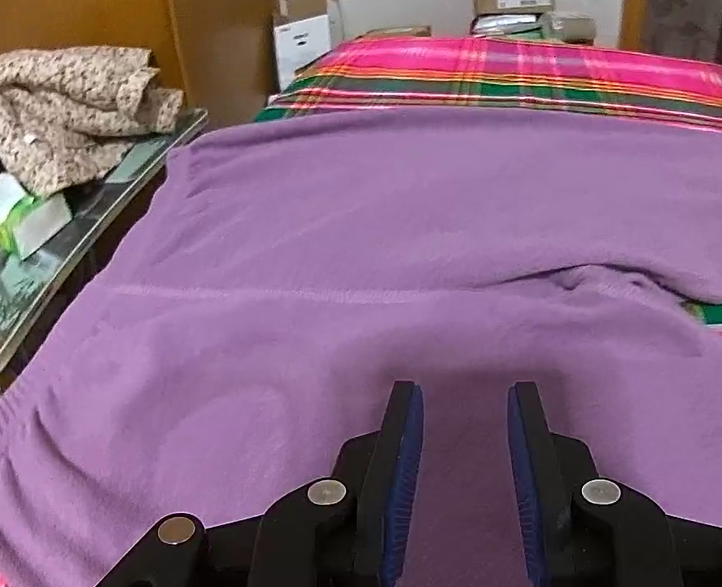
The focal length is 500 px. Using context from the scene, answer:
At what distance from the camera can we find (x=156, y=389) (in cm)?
20.1

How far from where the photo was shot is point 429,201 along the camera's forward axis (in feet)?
0.91

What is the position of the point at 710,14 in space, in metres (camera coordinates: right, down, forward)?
(1.108, -0.937, 1.172)

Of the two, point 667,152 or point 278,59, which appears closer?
point 667,152

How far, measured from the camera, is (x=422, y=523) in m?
0.16

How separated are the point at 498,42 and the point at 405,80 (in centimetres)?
17.4

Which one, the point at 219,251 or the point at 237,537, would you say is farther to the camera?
the point at 219,251

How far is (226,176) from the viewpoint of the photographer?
324mm

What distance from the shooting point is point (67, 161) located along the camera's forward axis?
1.966ft

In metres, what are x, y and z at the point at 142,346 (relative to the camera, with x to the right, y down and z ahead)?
(-0.104, 0.025, 0.221)

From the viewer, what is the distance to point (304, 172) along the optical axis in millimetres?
319

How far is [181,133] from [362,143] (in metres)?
0.54

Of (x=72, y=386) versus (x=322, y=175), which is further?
(x=322, y=175)

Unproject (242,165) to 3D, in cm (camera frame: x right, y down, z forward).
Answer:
(-8.3, -8.5, 33.2)

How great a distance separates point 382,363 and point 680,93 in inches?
17.37

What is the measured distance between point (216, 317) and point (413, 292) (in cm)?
9.4

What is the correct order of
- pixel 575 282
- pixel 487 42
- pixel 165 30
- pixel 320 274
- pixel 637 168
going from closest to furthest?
pixel 575 282, pixel 320 274, pixel 637 168, pixel 487 42, pixel 165 30

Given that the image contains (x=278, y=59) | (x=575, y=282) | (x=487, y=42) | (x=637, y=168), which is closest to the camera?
(x=575, y=282)

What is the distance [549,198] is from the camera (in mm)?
273

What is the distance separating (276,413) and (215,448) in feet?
0.09

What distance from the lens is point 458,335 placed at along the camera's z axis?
0.21m

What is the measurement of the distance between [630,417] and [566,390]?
28 millimetres

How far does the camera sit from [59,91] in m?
0.63
